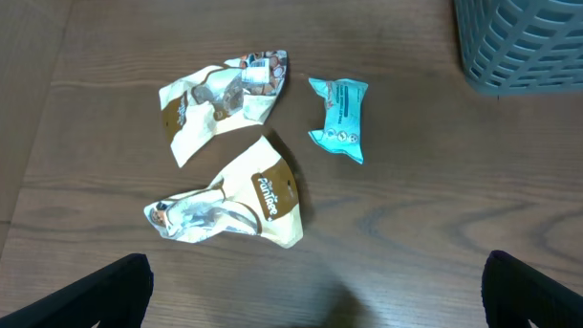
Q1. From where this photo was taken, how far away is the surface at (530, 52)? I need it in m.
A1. Somewhere near 0.29 meters.

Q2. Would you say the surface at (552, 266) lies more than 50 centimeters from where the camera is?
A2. No.

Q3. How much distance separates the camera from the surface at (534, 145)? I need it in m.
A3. Estimated at 0.39 meters.

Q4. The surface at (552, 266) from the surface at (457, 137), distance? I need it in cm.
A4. Estimated: 19 centimeters.

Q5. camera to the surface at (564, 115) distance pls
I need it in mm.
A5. About 392 millimeters from the camera.

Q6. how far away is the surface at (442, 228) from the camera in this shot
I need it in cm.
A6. About 39 centimeters from the camera.

